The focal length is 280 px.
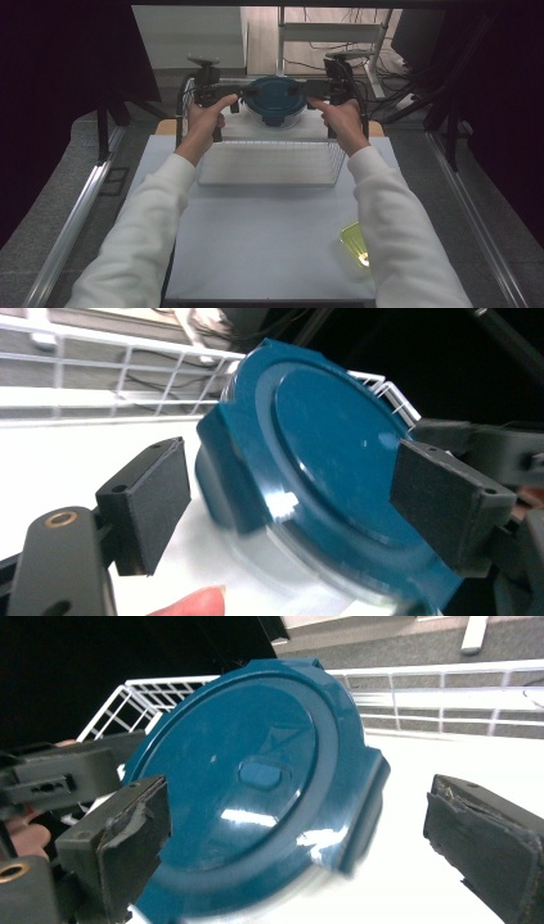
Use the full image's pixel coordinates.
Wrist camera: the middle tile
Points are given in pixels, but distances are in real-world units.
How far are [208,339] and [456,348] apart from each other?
4.522ft

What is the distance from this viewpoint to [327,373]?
177 mm

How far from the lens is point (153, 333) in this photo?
1500 millimetres

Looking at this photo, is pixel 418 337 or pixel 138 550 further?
pixel 418 337

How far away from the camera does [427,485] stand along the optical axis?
0.287ft

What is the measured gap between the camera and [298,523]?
0.305 feet

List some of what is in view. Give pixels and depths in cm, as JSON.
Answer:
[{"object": "teal lid", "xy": [327, 462], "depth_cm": 12.0}]

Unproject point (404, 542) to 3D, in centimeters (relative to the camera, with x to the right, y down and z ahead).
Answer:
(5.6, 3.4, 11.8)

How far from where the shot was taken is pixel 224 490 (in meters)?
0.10

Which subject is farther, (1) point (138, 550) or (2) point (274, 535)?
(2) point (274, 535)

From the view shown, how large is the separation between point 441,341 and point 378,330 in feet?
0.83

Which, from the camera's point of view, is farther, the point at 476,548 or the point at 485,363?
the point at 485,363

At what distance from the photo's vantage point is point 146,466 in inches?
3.04

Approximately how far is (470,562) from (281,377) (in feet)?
0.36

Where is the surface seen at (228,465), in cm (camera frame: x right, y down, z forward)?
(-1.6, 0.1, 10.0)

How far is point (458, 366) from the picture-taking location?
1.08m

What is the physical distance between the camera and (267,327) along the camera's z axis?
1.57 m
